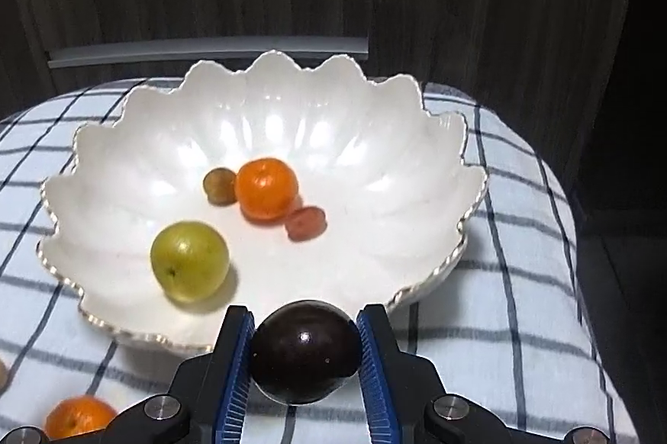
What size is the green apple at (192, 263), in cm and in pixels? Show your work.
Actual size ≈ 4.6 cm
Edge pixels: (173, 224), (208, 296)
Size in pixels = √((208 - 173)² + (296 - 224)²) = 80 px
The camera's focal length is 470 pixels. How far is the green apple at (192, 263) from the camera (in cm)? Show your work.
Depth = focal length × actual size / size in pixels = 470 × 4.6 / 80 = 27.0 cm
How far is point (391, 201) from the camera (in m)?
0.334
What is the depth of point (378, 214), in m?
0.330
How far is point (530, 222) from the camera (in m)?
0.320
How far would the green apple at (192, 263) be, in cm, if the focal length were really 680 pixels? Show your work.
Depth = focal length × actual size / size in pixels = 680 × 4.6 / 80 = 39.1 cm
